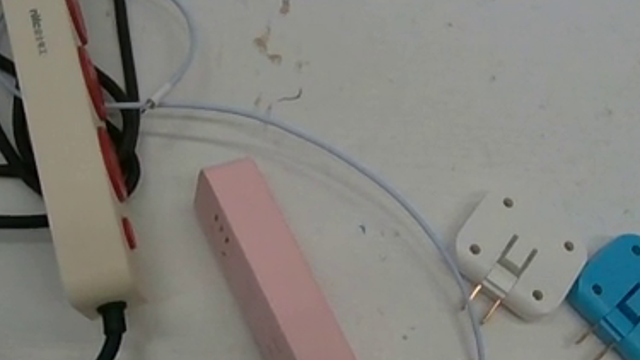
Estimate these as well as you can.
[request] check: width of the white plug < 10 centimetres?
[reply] Yes
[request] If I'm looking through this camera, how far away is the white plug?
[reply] Approx. 35.1 centimetres
